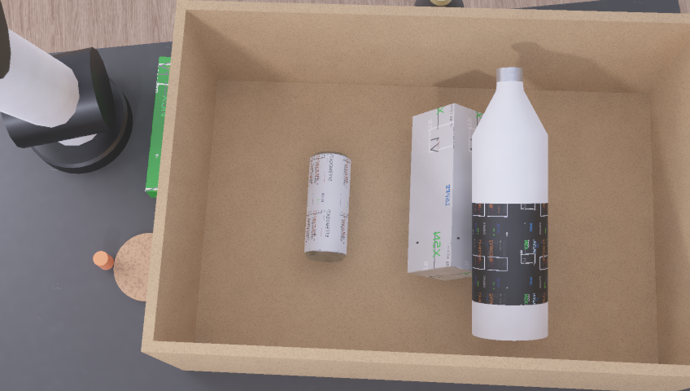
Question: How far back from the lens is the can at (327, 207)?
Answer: 123 cm

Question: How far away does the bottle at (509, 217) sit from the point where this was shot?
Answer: 111 cm

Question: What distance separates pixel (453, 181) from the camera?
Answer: 118 cm

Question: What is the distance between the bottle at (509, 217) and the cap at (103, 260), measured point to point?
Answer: 51 cm

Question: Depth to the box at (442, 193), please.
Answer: 119 cm

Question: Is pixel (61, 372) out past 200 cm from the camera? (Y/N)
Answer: N

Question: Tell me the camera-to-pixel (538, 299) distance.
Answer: 112 cm

